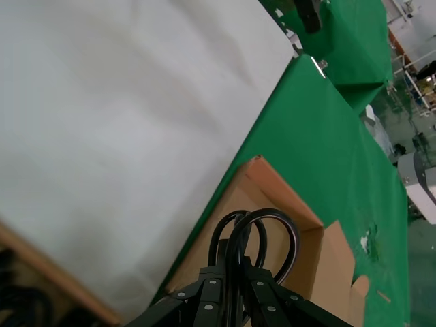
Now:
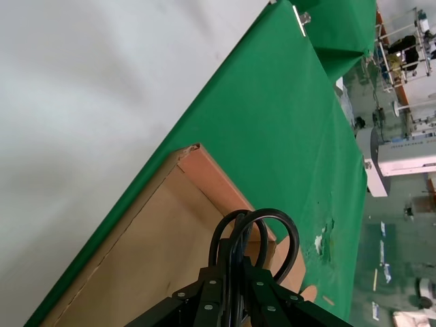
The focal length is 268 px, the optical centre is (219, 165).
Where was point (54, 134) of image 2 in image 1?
[178, 153]
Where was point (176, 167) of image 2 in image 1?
[245, 175]
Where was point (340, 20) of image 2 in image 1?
[355, 60]
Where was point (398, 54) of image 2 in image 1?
[428, 78]
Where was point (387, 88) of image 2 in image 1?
[424, 113]
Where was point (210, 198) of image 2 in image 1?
[269, 197]
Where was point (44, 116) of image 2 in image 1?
[172, 144]
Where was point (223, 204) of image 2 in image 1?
[281, 201]
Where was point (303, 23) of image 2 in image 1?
[322, 68]
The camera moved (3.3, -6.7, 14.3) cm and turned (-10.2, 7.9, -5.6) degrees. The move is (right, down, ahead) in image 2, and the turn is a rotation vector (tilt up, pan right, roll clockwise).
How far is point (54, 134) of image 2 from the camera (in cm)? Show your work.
Match in image 1: (178, 153)
Lens distortion: small
Without the rotation = (178, 153) rotated by (10.2, -7.9, 5.6) degrees = (141, 97)
Parallax in x = 141 - 54 = 87 px
Pixels from centre = 141 - 219 = -78 px
Depth = (focal length * move right - pixels from centre * move ahead) / parallax = (268 * 3.3 - (-78) * 14.3) / 87 = (884.4 - (-1115.4)) / 87 = 1999.8 / 87 = 23.0 cm
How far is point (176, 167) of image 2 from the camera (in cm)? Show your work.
Match in image 1: (245, 175)
Lens distortion: small
Without the rotation = (245, 175) rotated by (10.2, -7.9, 5.6) degrees = (209, 128)
Parallax in y = 128 - 167 = -39 px
Pixels from centre = 128 - 165 = -37 px
Depth = (focal length * move down - pixels from centre * move ahead) / parallax = (268 * (-6.7) - (-37) * 14.3) / (-39) = (-1795.6 - (-529.1)) / (-39) = -1266.5 / (-39) = 32.5 cm
